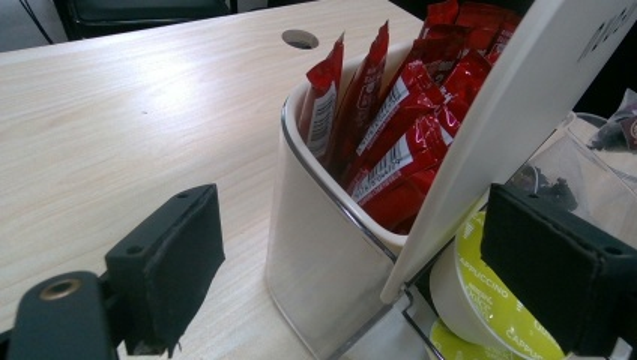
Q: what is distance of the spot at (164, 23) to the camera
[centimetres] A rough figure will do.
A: Roughly 86 cm from the viewpoint.
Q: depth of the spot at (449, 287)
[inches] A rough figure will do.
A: 5 in or so.
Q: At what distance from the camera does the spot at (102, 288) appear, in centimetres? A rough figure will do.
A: Somewhere near 6 cm.
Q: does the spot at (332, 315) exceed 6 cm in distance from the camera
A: yes
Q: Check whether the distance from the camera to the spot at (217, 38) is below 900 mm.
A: yes
